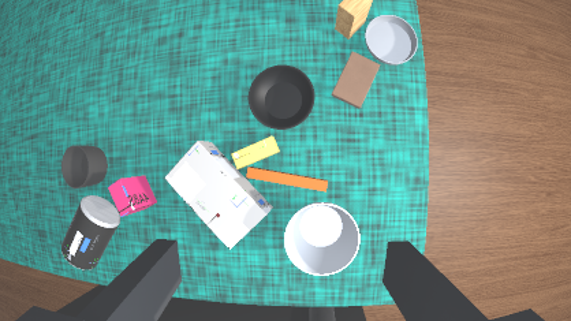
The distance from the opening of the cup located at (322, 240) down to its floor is 0.070 m.
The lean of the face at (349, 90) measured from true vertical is 89 degrees.
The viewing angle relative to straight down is 6 degrees.
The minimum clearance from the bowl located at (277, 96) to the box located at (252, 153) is 0.010 m.
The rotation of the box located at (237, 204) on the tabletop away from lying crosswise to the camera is 46 degrees.
